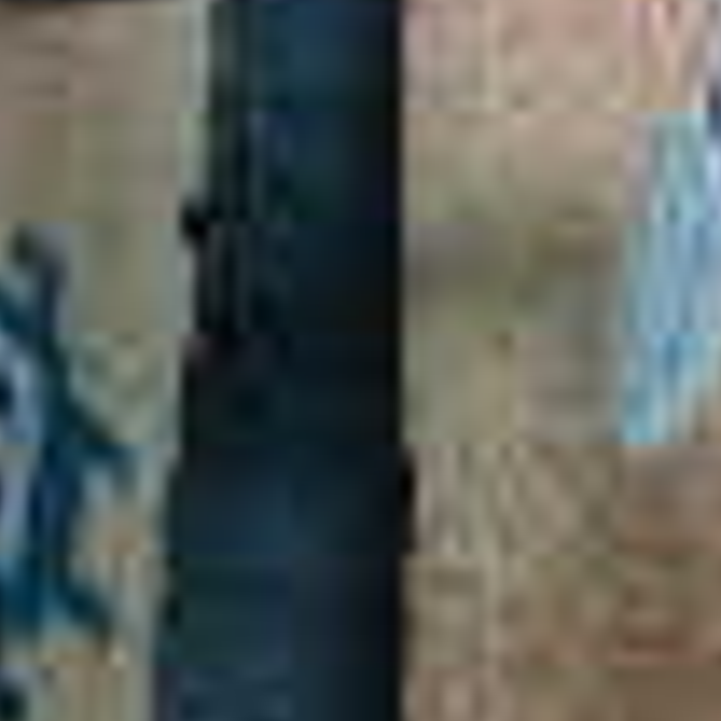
(1) Depth check: is point x=714, y=436 in front of the dark strip at pixel x=298, y=409 from the camera's point of view? Write 1 for yes and 0 for no. If something is missing from the image, reply 'null'.
Solution: 0
(2) How far off is point x=34, y=617 from whoever took this picture, in centimetres? Just the number.
Solution: 24.8
(3) How far off is point x=395, y=367 from whoever took this picture, in centimetres? Just the number.
Solution: 19.9
